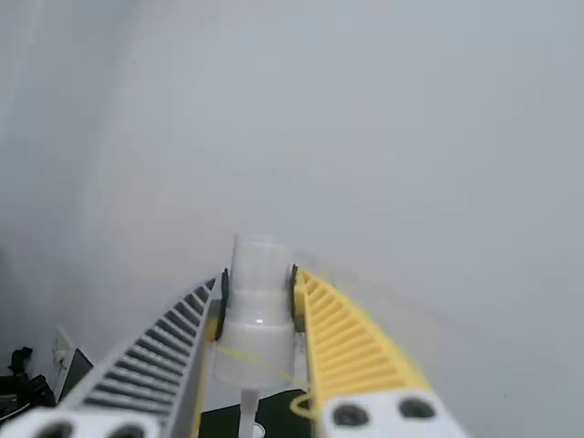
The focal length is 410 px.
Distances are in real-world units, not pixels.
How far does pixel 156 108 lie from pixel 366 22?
0.29m

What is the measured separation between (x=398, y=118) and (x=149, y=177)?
325mm

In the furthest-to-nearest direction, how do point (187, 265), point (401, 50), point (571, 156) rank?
point (187, 265) > point (401, 50) > point (571, 156)

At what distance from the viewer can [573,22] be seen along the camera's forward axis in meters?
0.29

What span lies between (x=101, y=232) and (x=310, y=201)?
334 mm

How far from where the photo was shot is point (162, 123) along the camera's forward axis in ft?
1.73

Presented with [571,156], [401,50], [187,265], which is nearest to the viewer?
[571,156]

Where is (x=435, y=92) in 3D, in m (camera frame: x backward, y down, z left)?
(-0.330, -0.096, -0.122)

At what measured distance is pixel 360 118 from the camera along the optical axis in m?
0.37

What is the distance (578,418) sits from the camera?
257 millimetres

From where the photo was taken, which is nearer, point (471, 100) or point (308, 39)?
point (471, 100)

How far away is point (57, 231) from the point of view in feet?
2.09

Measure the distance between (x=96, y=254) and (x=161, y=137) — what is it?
0.626 ft

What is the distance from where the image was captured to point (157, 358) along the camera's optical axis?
0.336ft

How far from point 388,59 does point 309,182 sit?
0.411 feet

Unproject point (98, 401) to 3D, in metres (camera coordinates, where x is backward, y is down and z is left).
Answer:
(-0.087, 0.039, 0.038)

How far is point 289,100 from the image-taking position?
1.366 ft

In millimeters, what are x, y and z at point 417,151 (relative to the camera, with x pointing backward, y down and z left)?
(-333, -50, -109)

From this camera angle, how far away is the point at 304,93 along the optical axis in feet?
1.33

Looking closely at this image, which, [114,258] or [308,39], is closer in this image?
[308,39]

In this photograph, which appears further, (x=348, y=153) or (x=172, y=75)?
(x=172, y=75)

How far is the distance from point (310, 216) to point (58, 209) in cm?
44.8

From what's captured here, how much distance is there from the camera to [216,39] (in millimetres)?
493
